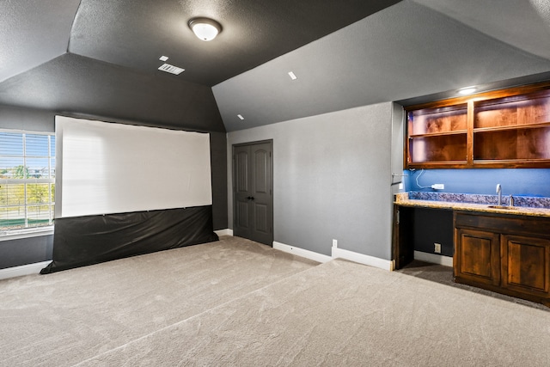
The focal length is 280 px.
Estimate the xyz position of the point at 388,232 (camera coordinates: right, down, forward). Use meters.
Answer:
(1.50, 0.64, 3.62)

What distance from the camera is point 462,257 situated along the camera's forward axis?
3.13 meters

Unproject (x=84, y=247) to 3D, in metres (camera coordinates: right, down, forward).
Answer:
(-2.93, 0.98, 4.24)

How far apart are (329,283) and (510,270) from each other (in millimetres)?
1834

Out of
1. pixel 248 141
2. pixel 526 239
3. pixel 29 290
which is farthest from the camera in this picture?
pixel 248 141

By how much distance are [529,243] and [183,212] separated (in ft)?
16.6

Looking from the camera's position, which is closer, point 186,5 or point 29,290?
point 186,5

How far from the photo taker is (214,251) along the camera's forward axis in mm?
4914

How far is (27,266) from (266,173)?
12.7 ft

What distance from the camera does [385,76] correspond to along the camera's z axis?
10.5ft

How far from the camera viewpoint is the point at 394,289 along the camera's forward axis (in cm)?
304

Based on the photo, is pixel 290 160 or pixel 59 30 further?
pixel 290 160

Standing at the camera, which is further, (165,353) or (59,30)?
(59,30)

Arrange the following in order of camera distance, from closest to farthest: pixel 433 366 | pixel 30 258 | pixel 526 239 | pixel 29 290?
pixel 433 366, pixel 526 239, pixel 29 290, pixel 30 258

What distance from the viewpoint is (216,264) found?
420 centimetres

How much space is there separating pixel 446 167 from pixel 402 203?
75cm

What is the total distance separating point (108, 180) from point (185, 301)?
265cm

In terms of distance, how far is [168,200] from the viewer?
17.0 feet

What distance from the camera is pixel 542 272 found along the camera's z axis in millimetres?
2646

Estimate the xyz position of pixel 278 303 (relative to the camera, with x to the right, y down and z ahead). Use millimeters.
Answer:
(38, 1172, 2682)

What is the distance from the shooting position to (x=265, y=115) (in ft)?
16.1

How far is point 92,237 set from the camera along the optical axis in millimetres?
4316

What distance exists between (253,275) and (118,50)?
3.21m
